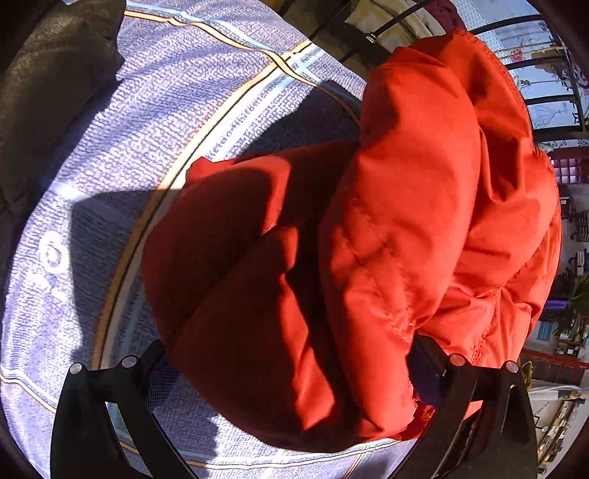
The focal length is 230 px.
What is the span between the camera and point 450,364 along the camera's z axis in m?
0.062

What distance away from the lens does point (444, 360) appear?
0.066 metres

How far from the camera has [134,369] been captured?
0.187ft

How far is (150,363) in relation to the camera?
0.065 m

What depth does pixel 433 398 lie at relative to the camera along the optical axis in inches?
2.32

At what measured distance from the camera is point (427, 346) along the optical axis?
76 mm

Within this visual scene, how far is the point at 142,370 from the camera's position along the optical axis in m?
0.060
